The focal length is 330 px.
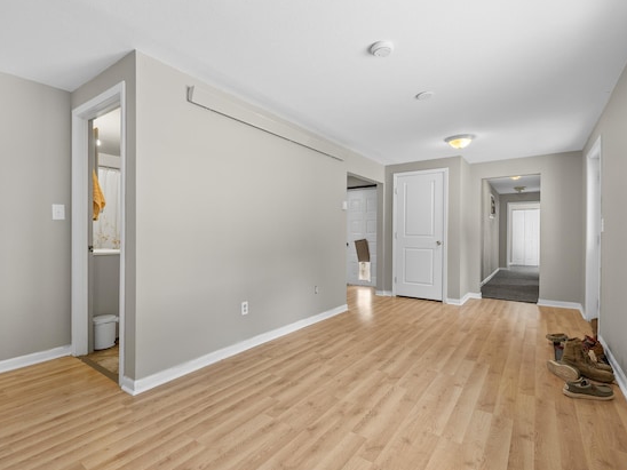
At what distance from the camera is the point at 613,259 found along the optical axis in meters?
2.77

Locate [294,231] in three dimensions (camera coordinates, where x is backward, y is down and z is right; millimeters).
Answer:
(-3792, -37, -219)

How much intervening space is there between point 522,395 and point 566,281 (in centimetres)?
374

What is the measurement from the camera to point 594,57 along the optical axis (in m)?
2.42

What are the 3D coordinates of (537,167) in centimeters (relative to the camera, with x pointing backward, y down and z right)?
(-534, -107, 356)

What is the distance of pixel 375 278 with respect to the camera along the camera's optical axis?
652 cm

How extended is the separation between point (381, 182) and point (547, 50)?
3.65 m

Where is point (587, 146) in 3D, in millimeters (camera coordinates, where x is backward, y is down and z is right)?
(-4458, -1166, 3631)

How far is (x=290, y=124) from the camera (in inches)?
147

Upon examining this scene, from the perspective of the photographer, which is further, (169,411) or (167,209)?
(167,209)

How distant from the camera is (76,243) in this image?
9.52ft

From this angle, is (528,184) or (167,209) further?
(528,184)

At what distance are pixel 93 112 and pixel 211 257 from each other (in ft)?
5.18

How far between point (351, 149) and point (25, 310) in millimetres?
4173

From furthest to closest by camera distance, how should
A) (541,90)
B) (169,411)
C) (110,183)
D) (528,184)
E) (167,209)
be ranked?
(528,184) > (110,183) > (541,90) > (167,209) > (169,411)

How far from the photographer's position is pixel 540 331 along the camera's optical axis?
3.89 metres

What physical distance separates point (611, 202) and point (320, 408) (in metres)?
2.90

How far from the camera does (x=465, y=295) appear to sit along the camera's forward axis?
5.55 meters

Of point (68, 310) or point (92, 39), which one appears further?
point (68, 310)

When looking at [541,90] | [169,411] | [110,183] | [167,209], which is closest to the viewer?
[169,411]

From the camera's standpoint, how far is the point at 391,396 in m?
2.27

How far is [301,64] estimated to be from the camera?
2530mm

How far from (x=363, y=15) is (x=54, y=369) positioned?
3416 mm
